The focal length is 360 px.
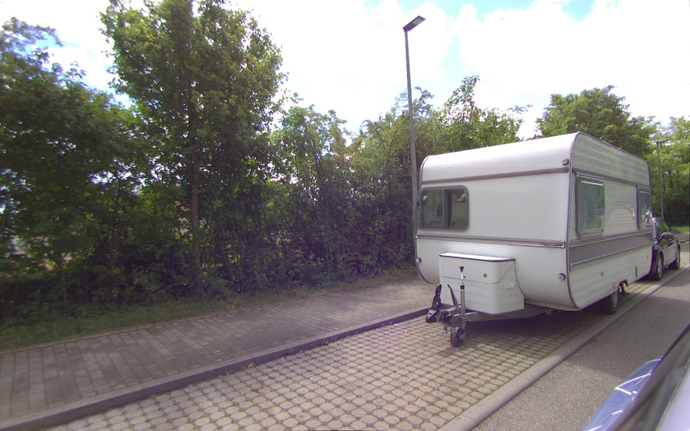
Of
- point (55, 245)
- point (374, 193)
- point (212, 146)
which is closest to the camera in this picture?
point (55, 245)

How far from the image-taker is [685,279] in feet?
26.9

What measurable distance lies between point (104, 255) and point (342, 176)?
5.19m

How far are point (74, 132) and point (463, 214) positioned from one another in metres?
5.41

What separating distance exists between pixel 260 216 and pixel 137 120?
9.93 feet

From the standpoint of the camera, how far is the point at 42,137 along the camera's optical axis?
4.79 meters

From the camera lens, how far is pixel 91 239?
5.77 m

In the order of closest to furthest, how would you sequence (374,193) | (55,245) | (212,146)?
(55,245)
(212,146)
(374,193)

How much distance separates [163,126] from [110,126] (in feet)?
6.24

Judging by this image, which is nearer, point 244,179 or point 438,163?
point 438,163

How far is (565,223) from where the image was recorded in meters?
4.02

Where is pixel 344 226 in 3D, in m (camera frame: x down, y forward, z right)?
(0.34, 8.45, 0.09)

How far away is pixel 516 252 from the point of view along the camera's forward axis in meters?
4.37

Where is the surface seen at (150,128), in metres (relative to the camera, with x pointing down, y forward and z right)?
(-1.39, 6.22, -3.32)

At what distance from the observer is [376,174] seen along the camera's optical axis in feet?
30.0

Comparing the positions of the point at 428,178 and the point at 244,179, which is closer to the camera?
the point at 428,178

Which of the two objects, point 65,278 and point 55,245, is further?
point 65,278

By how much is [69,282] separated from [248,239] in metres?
3.29

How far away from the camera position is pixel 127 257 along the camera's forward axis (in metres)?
6.19

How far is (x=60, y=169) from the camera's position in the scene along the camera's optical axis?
16.2 feet

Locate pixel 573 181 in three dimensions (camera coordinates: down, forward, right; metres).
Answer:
(-0.33, 3.99, 2.60)

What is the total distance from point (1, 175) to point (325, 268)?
572 centimetres

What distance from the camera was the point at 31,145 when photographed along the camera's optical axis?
16.7 ft
